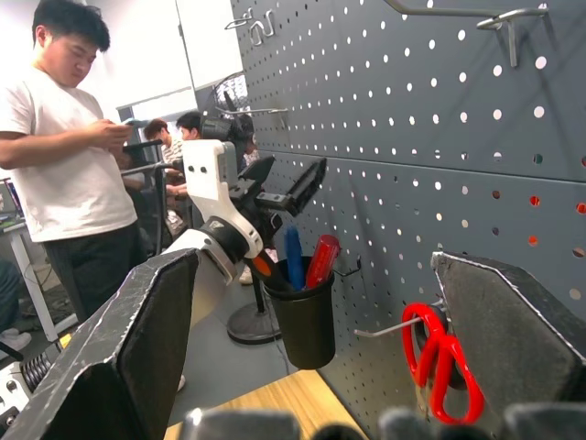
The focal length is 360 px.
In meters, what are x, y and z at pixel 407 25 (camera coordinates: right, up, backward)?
(0.089, 0.144, -0.266)

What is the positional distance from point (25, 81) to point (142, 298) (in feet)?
4.111

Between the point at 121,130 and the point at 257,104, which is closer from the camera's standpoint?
the point at 257,104

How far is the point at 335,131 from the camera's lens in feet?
1.303

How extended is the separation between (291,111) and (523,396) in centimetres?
45.9

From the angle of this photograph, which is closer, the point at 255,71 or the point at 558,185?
the point at 558,185

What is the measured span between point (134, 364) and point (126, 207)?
4.187 ft

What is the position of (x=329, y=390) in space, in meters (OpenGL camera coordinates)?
(0.069, -0.286, -0.606)

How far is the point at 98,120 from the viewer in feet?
3.652

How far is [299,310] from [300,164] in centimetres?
20.9

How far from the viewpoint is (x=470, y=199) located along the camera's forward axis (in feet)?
0.833

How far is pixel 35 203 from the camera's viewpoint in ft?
3.508

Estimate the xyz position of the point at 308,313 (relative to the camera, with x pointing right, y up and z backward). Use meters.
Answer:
(0.022, -0.099, -0.387)

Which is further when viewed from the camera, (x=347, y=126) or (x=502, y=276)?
(x=347, y=126)

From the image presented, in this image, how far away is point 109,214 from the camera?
45.58 inches

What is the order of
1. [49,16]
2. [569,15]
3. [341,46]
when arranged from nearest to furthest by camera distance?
[569,15]
[341,46]
[49,16]

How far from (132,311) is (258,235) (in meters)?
0.281

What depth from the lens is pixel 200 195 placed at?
0.335m

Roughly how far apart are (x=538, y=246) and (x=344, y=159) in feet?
0.704

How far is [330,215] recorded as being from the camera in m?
0.458

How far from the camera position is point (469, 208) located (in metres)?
0.257

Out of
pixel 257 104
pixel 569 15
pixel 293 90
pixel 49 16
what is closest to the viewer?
pixel 569 15

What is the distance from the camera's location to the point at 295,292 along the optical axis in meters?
0.380
